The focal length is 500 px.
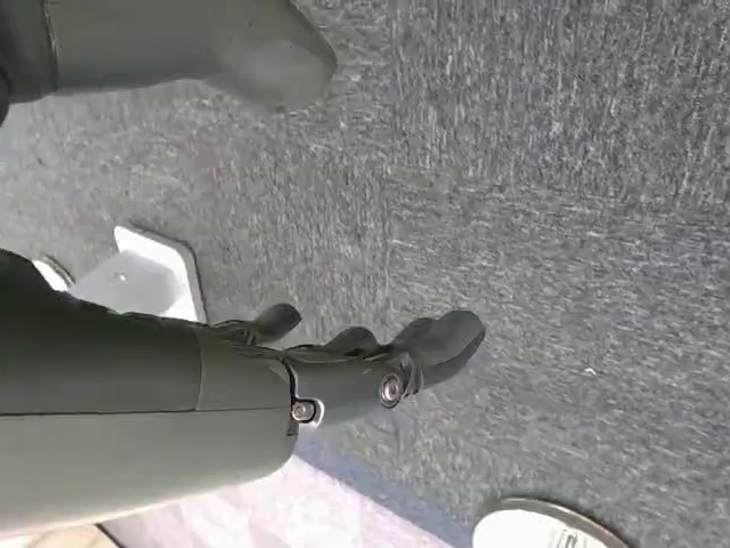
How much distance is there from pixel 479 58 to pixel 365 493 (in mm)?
965

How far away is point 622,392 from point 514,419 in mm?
180

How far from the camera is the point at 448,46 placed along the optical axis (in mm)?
601

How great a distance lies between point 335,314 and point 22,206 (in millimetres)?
1207

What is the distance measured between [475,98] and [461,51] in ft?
0.186

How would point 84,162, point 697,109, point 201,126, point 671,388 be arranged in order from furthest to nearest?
1. point 84,162
2. point 201,126
3. point 671,388
4. point 697,109

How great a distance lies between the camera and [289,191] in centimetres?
85.7

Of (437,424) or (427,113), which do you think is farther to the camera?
(437,424)

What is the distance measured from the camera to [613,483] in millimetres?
752

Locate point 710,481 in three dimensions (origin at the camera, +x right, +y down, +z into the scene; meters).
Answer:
(0.456, 0.275, 0.664)

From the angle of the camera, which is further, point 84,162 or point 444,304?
point 84,162

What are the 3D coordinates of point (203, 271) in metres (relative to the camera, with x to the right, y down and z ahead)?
(-0.368, -0.006, 1.111)

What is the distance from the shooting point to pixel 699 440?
647mm

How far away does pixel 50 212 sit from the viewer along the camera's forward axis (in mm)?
1411

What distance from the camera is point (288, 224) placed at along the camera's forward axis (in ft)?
2.930

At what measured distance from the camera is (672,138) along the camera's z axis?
0.520m

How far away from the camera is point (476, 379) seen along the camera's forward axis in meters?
0.810

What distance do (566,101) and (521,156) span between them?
0.081 metres

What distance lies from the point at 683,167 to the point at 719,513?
0.484 metres

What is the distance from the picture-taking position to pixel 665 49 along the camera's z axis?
49.0 cm

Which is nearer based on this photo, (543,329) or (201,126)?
(543,329)

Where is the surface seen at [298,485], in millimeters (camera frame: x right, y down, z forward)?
(-183, 577, 1329)

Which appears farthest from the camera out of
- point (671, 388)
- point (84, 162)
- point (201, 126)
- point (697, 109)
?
point (84, 162)
